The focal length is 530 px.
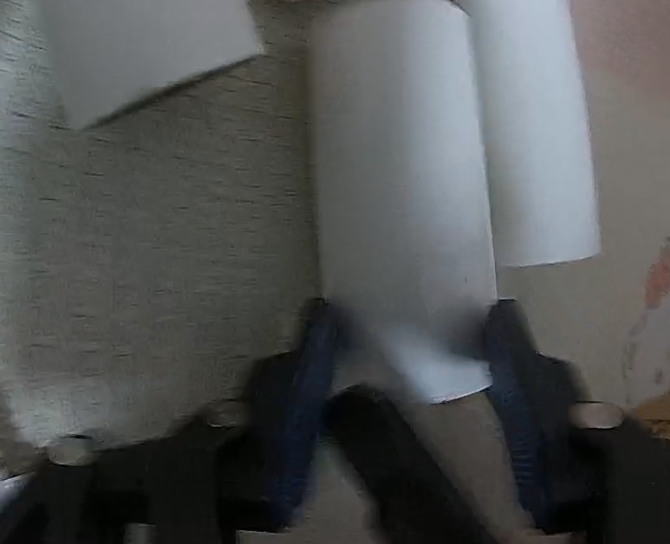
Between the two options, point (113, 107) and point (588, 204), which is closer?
point (113, 107)

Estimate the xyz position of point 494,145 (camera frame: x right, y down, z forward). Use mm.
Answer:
(50, -39, 158)

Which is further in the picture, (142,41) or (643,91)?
(643,91)

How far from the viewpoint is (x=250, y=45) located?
0.098m

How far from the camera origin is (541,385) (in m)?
0.092

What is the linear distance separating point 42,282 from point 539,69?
5.98 inches

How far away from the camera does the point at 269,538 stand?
138 mm

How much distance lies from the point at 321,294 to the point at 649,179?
0.246 meters

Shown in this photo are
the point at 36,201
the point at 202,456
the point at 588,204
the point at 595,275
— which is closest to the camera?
the point at 202,456

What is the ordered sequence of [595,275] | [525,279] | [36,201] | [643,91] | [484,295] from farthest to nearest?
[643,91], [595,275], [525,279], [484,295], [36,201]

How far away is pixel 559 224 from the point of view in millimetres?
155

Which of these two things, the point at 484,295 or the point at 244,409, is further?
the point at 484,295

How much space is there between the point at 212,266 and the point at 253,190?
0.022 metres

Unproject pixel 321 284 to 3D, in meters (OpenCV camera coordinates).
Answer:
(-0.003, 0.003, 0.136)

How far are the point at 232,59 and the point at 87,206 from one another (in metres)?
0.048

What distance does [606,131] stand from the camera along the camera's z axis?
0.806 feet

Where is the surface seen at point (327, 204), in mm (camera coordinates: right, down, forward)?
(-2, -17, 130)

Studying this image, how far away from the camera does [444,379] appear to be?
12.4 cm

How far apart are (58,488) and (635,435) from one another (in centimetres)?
9.1

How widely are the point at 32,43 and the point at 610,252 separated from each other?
0.262 metres

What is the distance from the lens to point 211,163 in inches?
5.01

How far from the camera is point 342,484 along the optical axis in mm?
152

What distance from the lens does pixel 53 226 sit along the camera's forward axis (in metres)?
0.106
